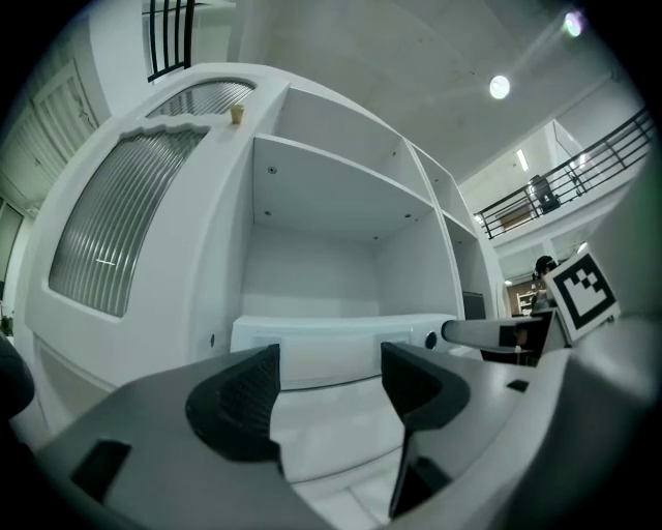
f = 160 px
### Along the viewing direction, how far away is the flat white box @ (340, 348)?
13.7 cm

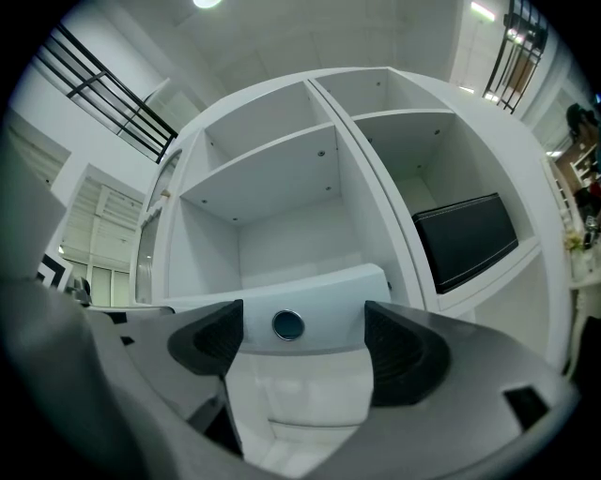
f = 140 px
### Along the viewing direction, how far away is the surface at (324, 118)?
26.7 cm

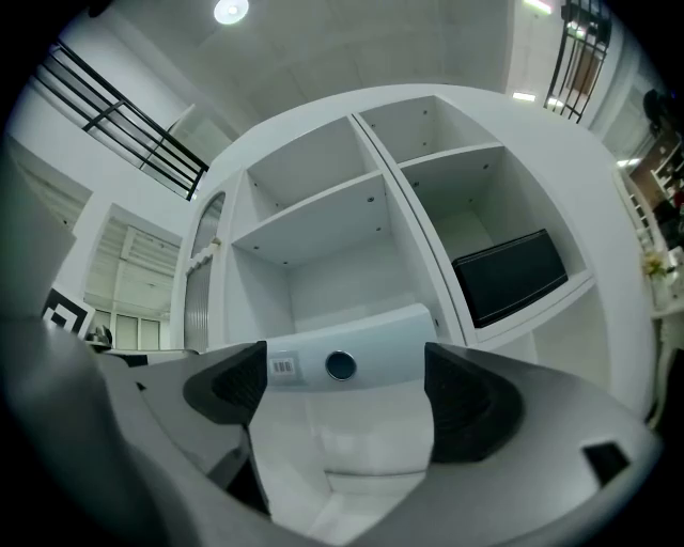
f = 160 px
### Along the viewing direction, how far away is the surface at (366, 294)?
46.5 cm

